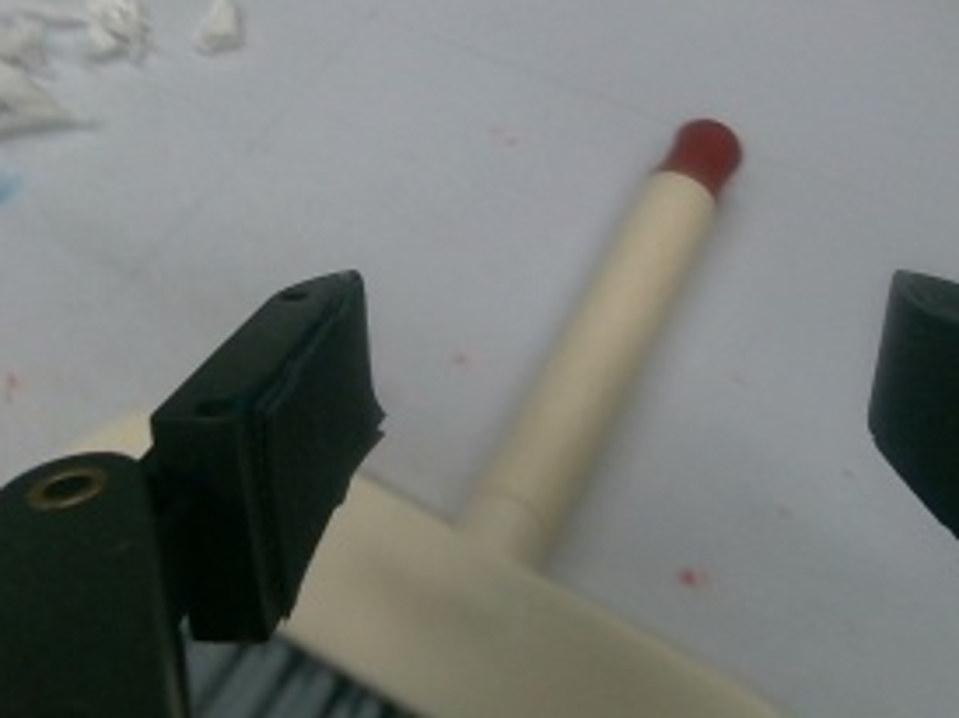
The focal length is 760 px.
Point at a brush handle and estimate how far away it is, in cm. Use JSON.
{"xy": [519, 506], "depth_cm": 16.9}
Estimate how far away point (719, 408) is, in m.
0.197
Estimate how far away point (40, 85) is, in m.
0.220
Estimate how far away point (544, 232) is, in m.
0.220
